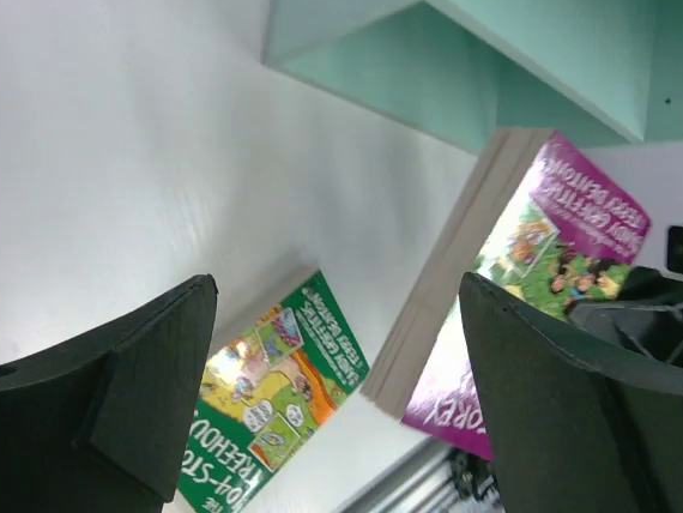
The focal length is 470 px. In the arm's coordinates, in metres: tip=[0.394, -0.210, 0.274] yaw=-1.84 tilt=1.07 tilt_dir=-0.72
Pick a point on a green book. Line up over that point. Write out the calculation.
Green book: pixel (277, 381)
Spot straight below the gripper: (133, 262)
Offset right in the image ~ 0.117 m
Offset up in the image ~ -0.107 m
Image right, in the arm's axes = (cos(yaw), sin(yaw)) = (cos(-1.84), sin(-1.84)) = (-0.266, -0.964)
Image up, in the arm's axes = (-sin(yaw), cos(yaw)) = (0.964, -0.266)
Move = offset right * image right + offset up * image up = 0.117 * (-0.266, -0.964) + (-0.107) * (0.964, -0.266) = (-0.134, -0.084) m
Target = tip + move = (0.394, -0.210) + (-0.134, -0.084) = (0.260, -0.294) m
Distance to move = sqrt((-0.134)**2 + (-0.084)**2) = 0.158 m
Lined up before moving (within 0.02 m)? 0.158 >= 0.02, so no
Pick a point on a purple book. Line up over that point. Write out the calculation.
Purple book: pixel (562, 246)
Spot straight below the gripper: (133, 262)
Offset right in the image ~ 0.207 m
Offset up in the image ~ 0.010 m
Image right, in the arm's axes = (cos(yaw), sin(yaw)) = (cos(-1.84), sin(-1.84)) = (-0.266, -0.964)
Image up, in the arm's axes = (-sin(yaw), cos(yaw)) = (0.964, -0.266)
Move = offset right * image right + offset up * image up = 0.207 * (-0.266, -0.964) + 0.010 * (0.964, -0.266) = (-0.045, -0.202) m
Target = tip + move = (0.394, -0.210) + (-0.045, -0.202) = (0.349, -0.412) m
Distance to move = sqrt((-0.045)**2 + (-0.202)**2) = 0.207 m
Lined up before moving (within 0.02 m)? 0.207 >= 0.02, so no
